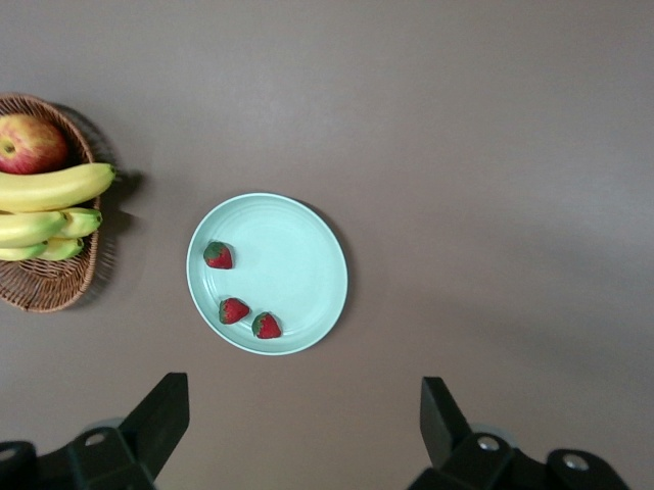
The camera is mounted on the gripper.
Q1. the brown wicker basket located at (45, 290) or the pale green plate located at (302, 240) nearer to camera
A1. The pale green plate.

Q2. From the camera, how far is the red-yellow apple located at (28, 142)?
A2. 43.6 cm.

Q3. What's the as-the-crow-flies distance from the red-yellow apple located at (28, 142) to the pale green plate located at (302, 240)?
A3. 32.4 cm.

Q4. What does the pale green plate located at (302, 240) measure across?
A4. 19.9 cm.

